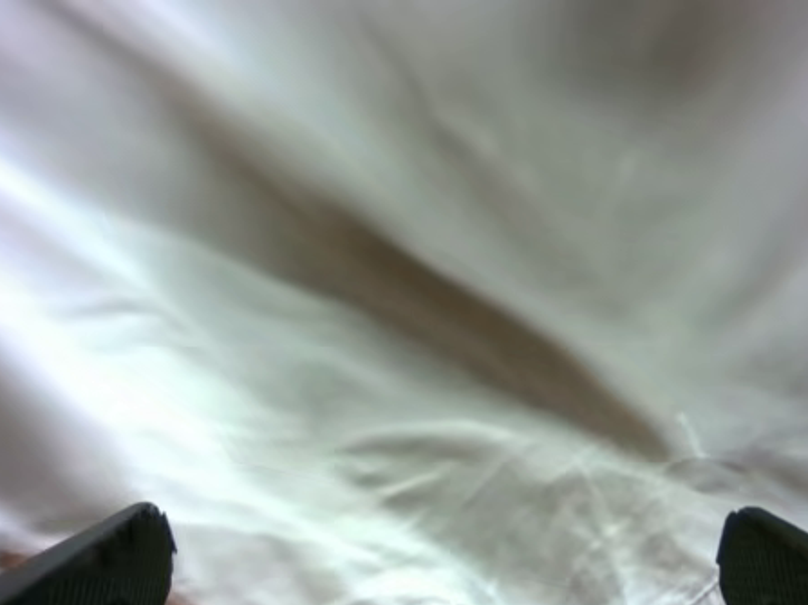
> How far is the cloth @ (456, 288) from my fingertips (inches)? Number only.
2.3
